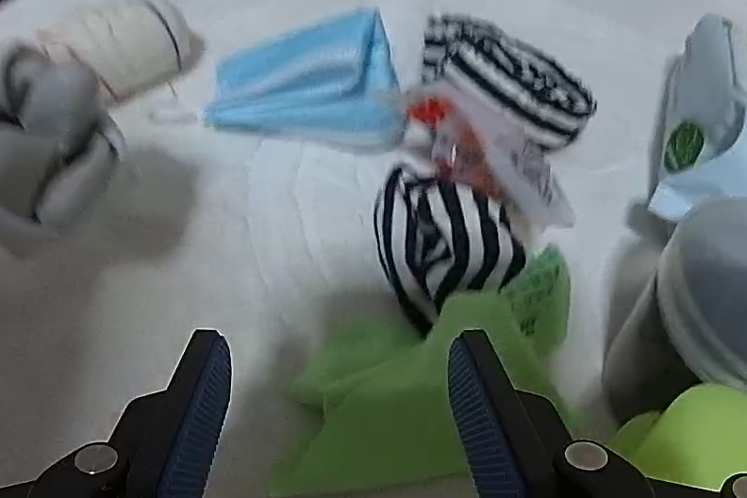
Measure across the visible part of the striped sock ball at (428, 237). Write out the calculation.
Physical span: about 4.2 cm
Opposite edges: (381, 267), (493, 199)
Span in the image = sqrt((493 - 381)^2 + (267 - 199)^2) = 131 px
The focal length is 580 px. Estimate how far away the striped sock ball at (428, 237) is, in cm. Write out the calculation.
Distance = focal length * physical span / span in the image = 580 * 4.2 / 131 = 18.6 cm
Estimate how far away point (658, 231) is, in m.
0.214
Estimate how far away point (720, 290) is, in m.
0.126
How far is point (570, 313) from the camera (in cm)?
18.9
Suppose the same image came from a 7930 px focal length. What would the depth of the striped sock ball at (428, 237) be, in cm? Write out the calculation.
Distance = focal length * physical span / span in the image = 7930 * 4.2 / 131 = 254.2 cm
